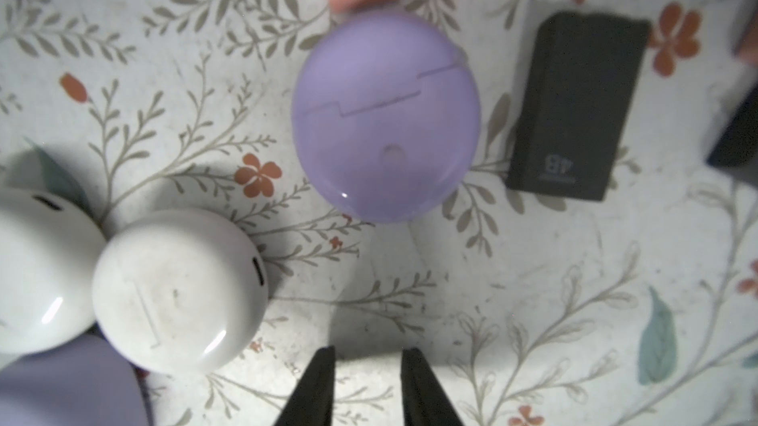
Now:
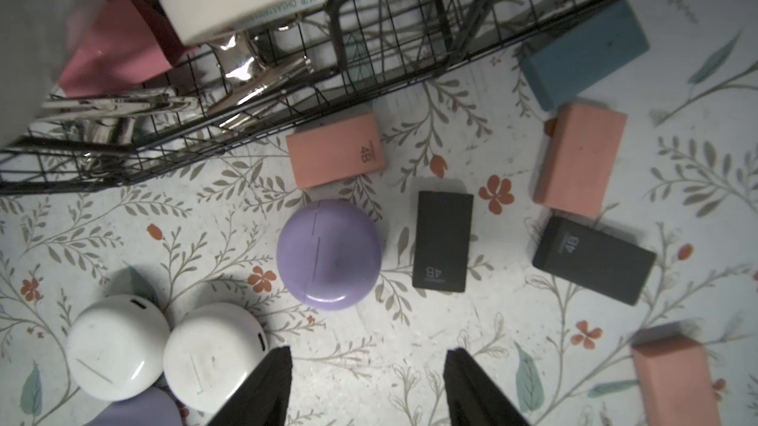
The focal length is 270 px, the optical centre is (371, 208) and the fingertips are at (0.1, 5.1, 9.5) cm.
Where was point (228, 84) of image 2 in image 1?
out of view
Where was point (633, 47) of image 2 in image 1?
out of view
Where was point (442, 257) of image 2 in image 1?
[578, 137]
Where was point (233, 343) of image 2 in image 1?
[209, 269]
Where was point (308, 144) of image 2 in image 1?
out of view
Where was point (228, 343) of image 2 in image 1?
[201, 268]
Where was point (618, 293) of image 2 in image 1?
out of view
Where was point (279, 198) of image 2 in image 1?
[289, 32]
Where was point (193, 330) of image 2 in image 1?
[139, 244]
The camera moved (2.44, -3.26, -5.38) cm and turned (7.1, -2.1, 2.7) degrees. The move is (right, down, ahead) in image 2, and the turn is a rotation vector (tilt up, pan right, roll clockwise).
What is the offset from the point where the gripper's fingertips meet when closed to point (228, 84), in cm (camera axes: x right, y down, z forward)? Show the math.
In image 1: out of view, so can't triangulate
Depth by eye ≈ 12.4 cm
Right of the camera ≈ -6.5 cm
Down from the camera ≈ -5.3 cm
Offset = (right, down, depth) - fingertips = (-6.5, -5.3, 12.4) - (0.1, 5.1, 9.5) = (-6.6, -10.4, 2.9) cm
Would the fingertips close on that exact spot? no
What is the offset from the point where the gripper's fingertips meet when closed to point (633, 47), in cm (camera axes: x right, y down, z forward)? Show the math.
In image 1: out of view, so can't triangulate
Depth by eye ≈ 11.4 cm
Right of the camera ≈ 11.1 cm
Down from the camera ≈ -6.3 cm
Offset = (right, down, depth) - fingertips = (11.1, -6.3, 11.4) - (0.1, 5.1, 9.5) = (11.0, -11.4, 1.9) cm
Would the fingertips close on that exact spot? no
